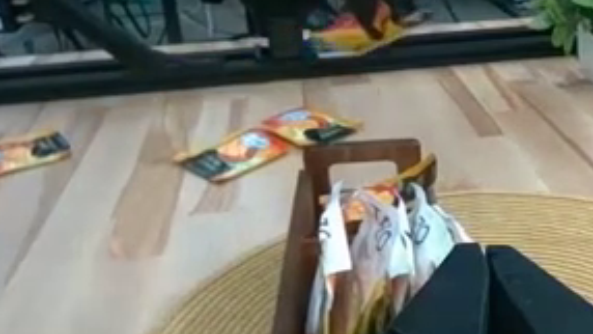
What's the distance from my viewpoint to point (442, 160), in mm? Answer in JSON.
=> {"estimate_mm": 523}
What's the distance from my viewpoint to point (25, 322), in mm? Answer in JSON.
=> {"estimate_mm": 396}
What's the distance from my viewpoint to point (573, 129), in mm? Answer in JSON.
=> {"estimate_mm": 551}
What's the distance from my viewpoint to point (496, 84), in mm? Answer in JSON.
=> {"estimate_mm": 678}
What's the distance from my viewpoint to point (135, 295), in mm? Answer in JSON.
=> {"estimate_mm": 407}
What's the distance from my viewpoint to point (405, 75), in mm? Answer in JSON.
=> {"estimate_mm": 732}
